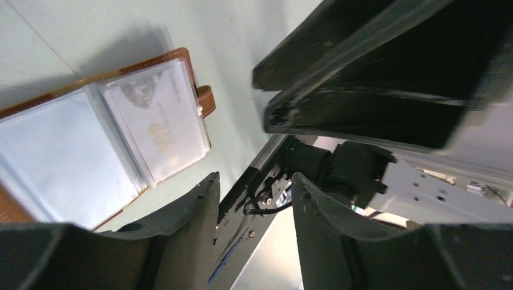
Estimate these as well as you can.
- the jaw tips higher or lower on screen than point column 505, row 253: higher
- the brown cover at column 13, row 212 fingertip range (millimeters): 146
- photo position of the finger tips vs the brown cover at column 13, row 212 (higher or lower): higher
